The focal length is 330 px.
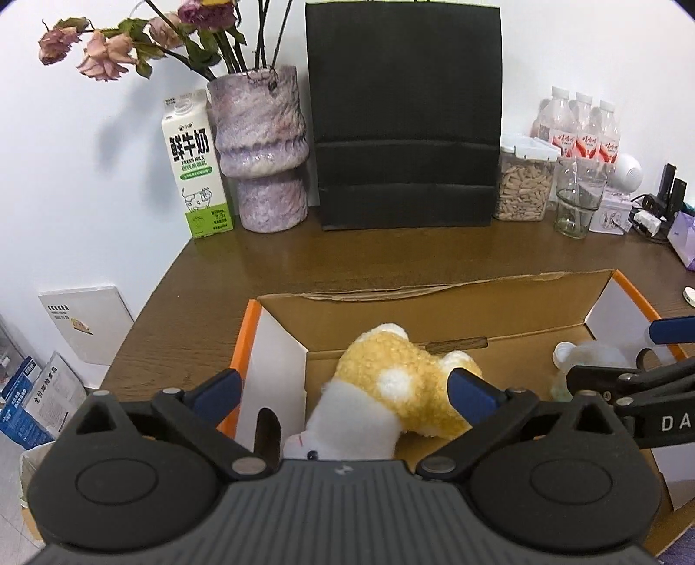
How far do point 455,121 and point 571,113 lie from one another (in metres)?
0.265

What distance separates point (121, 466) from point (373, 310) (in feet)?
0.698

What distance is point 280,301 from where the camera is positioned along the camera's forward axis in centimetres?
23.9

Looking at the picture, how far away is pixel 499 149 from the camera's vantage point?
1.249ft

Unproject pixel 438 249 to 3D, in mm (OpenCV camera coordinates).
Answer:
(120, -54, 408)

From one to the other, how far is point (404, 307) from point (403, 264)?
0.147 metres

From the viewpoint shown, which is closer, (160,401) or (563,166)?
(160,401)

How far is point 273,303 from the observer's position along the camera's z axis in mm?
239

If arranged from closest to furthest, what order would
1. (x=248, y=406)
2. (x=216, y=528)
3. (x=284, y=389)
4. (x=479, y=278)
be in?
(x=216, y=528), (x=248, y=406), (x=284, y=389), (x=479, y=278)

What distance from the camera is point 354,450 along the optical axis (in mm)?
159

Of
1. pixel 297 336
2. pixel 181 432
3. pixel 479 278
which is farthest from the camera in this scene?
pixel 479 278

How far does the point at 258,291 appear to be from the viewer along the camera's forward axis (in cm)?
36.4

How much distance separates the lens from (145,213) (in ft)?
1.863

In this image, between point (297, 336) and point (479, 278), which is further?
point (479, 278)

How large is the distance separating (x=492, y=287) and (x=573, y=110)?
0.455 m

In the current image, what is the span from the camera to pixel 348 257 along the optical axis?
407 mm

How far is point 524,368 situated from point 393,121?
32.7cm

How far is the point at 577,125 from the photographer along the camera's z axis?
401 mm

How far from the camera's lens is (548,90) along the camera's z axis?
401 millimetres

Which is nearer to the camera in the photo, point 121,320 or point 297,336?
point 297,336

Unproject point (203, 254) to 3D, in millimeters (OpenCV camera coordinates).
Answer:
(-208, -55, 445)

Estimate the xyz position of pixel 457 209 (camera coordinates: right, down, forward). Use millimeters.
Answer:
(161, -117, 436)

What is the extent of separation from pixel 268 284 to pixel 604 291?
36.7cm
